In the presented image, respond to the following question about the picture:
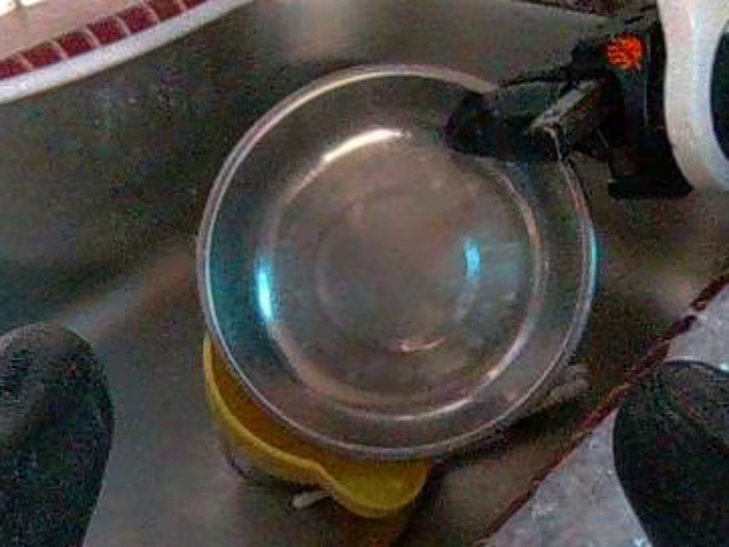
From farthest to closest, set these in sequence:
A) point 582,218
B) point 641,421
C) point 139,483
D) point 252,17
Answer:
1. point 252,17
2. point 139,483
3. point 582,218
4. point 641,421

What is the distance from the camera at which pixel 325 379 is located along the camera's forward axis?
1.179ft

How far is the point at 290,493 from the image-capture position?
0.38 meters

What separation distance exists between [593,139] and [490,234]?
0.252 feet

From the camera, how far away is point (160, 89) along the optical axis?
1.476 ft

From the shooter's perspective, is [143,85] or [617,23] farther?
[143,85]

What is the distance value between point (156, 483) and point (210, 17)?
25.1 centimetres

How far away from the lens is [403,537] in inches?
14.14

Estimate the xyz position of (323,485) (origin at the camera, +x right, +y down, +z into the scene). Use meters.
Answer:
(-0.018, 0.092, 0.346)

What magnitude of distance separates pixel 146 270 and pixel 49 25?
143mm

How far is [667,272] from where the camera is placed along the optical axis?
1.457ft

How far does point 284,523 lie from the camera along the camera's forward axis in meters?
0.37

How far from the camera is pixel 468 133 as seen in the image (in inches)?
13.22

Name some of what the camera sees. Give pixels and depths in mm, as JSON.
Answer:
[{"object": "yellow dish", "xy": [303, 455], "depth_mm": 347}]

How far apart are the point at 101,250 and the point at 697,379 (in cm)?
40.7

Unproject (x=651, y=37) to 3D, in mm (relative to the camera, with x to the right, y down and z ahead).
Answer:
(89, -73, 268)

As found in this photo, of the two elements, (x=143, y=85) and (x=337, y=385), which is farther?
(x=143, y=85)

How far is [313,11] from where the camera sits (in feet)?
1.62
